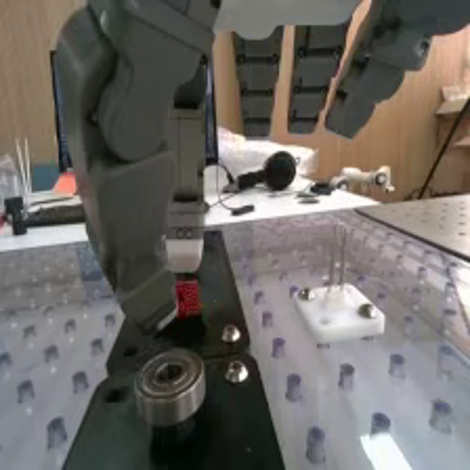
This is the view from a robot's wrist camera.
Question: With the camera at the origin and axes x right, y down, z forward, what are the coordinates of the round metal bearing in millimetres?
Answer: (-21, 37, 91)

